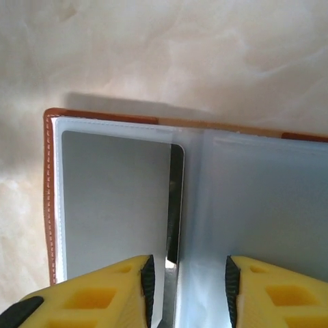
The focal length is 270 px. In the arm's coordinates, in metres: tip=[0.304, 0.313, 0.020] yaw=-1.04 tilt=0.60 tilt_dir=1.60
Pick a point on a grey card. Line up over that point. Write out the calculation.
Grey card: pixel (115, 195)
Spot straight below the gripper: (192, 267)
Error right in the picture: about -0.039 m
Error up in the picture: about 0.021 m
Picture right, in the arm's axes = (cos(yaw), sin(yaw)) = (cos(-1.04), sin(-1.04)) = (0.506, -0.862)
Picture up, in the arm's axes = (-sin(yaw), cos(yaw)) = (0.862, 0.506)
Move = error right * picture right + error up * picture up = -0.039 * (0.506, -0.862) + 0.021 * (0.862, 0.506) = (-0.002, 0.044) m
New position = tip + move = (0.304, 0.313) + (-0.002, 0.044) = (0.302, 0.357) m
Distance to move = sqrt((-0.002)^2 + 0.044^2) = 0.044 m
Lined up already (within 0.02 m)? 0.044 >= 0.02, so no
